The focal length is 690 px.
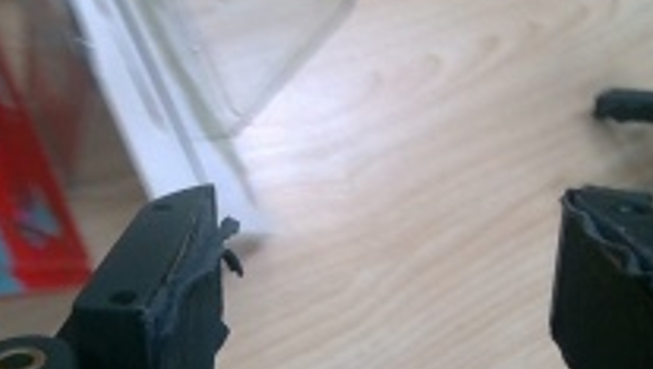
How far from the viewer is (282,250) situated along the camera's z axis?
33.1 cm

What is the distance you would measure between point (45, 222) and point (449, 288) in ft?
0.677

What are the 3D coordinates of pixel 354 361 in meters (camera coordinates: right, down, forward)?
(0.014, 0.086, 0.330)

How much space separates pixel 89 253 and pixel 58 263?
40 mm

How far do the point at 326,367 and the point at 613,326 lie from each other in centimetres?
25.1

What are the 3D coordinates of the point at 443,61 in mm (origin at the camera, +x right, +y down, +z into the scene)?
(68, -71, 405)

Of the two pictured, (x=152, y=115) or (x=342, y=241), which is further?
(x=342, y=241)

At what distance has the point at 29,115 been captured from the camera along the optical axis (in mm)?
290

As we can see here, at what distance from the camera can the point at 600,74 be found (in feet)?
1.503

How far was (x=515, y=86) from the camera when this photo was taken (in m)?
0.423

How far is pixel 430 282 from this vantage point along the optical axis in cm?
36.1

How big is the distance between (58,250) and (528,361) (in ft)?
0.828

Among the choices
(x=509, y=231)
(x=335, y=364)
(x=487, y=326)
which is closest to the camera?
(x=335, y=364)

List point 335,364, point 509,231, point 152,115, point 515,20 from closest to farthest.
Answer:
point 152,115, point 335,364, point 509,231, point 515,20

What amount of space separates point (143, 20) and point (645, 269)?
0.166m

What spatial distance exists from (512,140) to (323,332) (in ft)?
0.560

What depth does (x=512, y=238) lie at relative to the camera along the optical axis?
1.283 ft

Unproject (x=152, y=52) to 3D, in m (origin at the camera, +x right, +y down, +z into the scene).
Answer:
(-0.050, -0.038, 0.198)

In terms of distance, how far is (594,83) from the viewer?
0.453m

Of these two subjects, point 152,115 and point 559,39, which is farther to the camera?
point 559,39

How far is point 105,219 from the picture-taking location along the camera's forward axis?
30.1 cm

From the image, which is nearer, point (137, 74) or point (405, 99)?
point (137, 74)

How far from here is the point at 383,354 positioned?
0.337 metres
